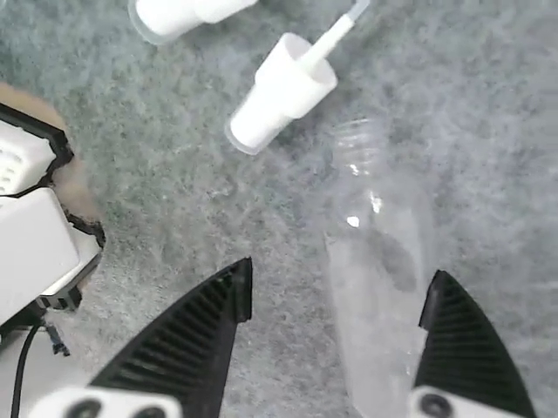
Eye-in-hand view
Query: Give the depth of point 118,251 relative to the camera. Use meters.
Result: Close to 0.217 meters.
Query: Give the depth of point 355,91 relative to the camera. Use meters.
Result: Close to 0.145 meters.
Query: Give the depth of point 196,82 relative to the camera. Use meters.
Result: Close to 0.162 meters.
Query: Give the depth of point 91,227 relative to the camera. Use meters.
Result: Close to 0.215 meters.
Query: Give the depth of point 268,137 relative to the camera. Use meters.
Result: Close to 0.149 meters.
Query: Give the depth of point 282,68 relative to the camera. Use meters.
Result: Close to 0.127 meters.
